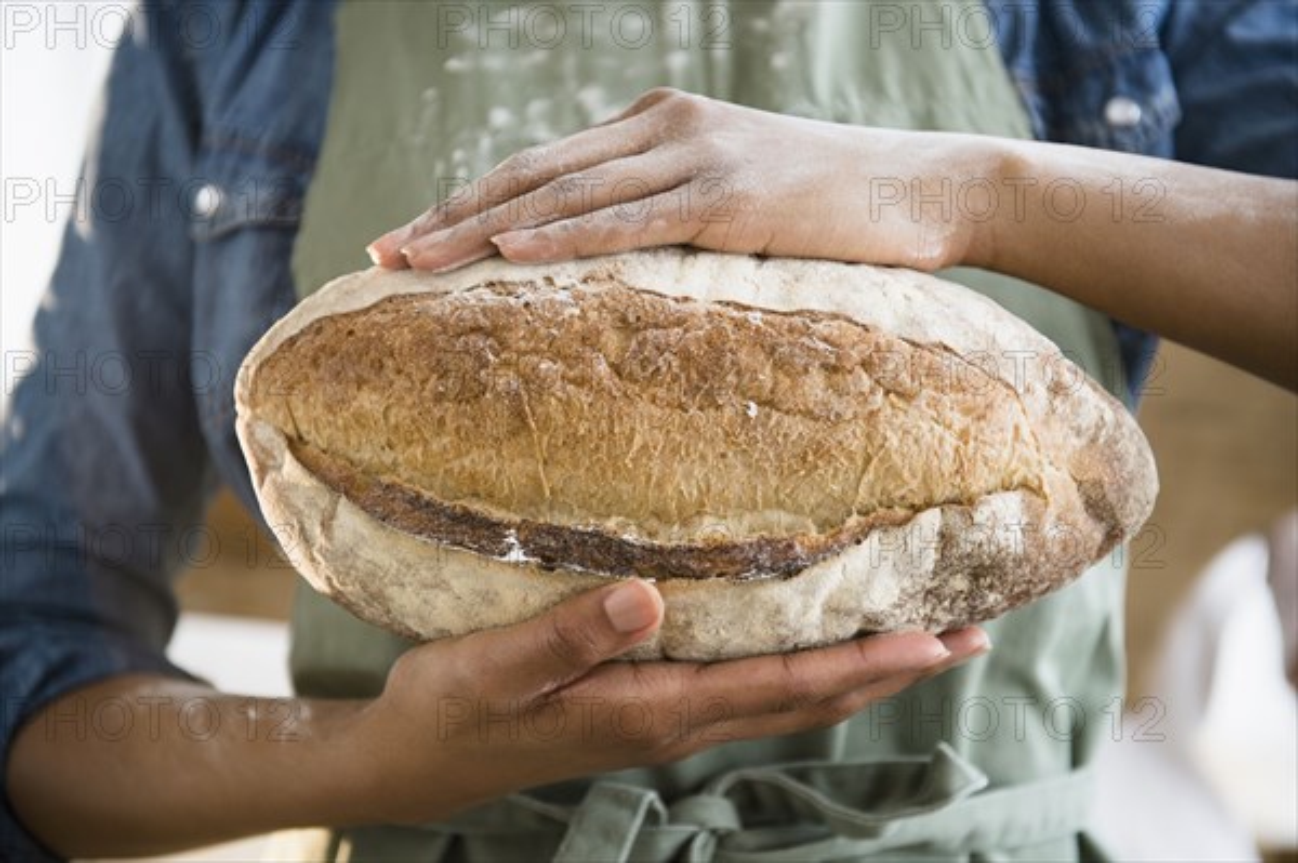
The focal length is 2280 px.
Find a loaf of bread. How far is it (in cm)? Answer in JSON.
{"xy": [684, 450], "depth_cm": 64.8}
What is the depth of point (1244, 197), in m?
0.73
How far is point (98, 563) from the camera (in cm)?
94.7
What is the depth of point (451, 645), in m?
0.70
